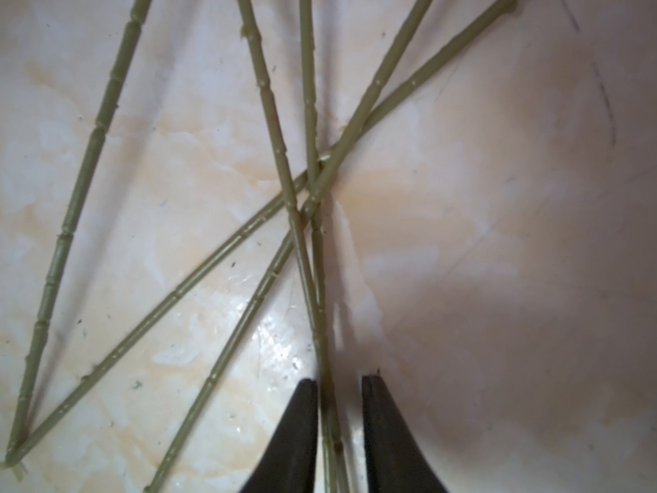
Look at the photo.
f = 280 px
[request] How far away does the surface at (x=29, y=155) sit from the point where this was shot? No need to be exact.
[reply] 12 cm
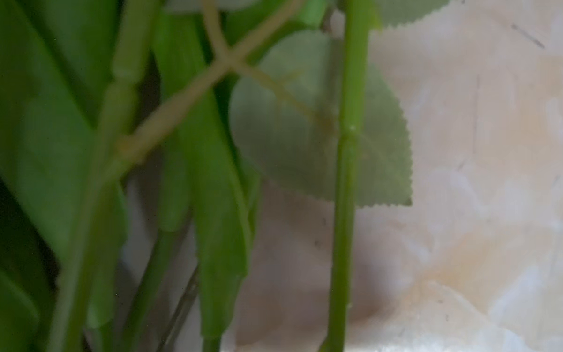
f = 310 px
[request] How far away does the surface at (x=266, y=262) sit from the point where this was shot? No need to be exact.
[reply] 11 cm
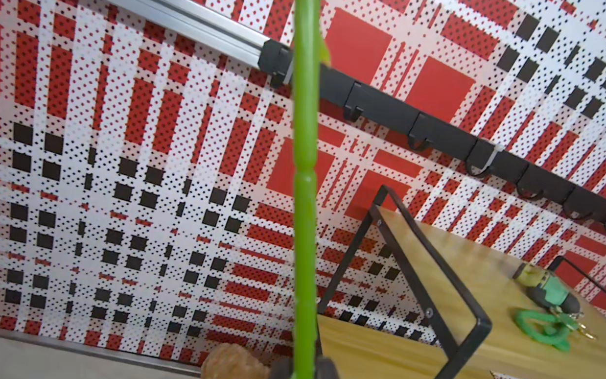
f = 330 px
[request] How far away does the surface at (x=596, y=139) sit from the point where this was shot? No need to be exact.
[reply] 44 cm
